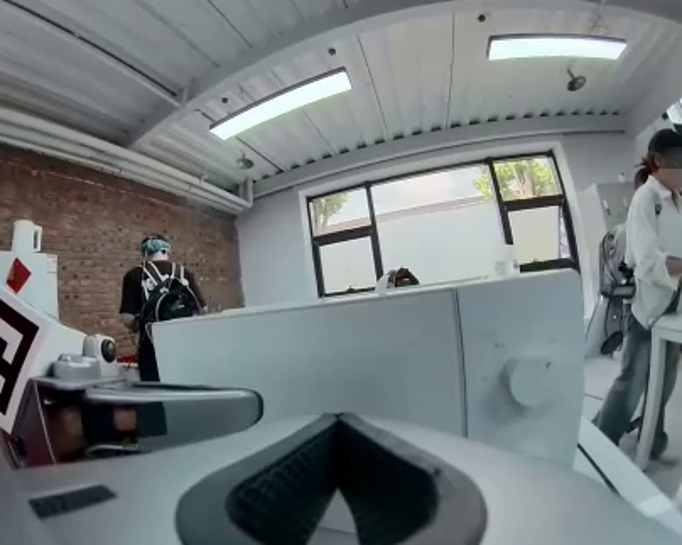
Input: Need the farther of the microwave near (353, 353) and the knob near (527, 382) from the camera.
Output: The microwave, I'd say.
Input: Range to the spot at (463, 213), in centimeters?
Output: It's 311 centimeters away.
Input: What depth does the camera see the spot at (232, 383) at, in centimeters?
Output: 23 centimeters, roughly.
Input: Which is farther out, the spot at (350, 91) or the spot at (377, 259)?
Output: The spot at (377, 259) is farther.
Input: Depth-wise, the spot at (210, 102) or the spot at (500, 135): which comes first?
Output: Pretty sure it's the spot at (210, 102).
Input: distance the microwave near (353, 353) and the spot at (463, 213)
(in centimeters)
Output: roughly 342 centimeters
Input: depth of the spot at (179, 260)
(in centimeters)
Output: 276 centimeters.
